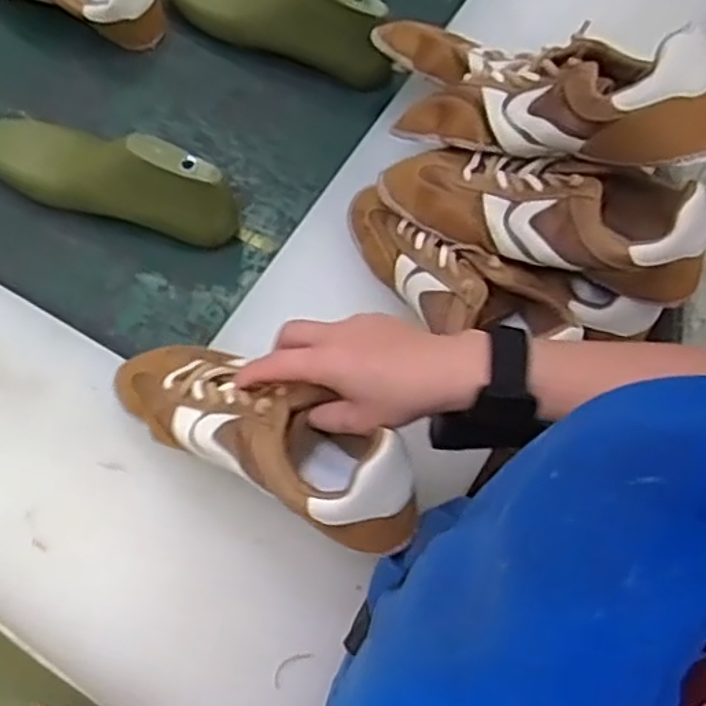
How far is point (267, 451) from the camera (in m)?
0.499
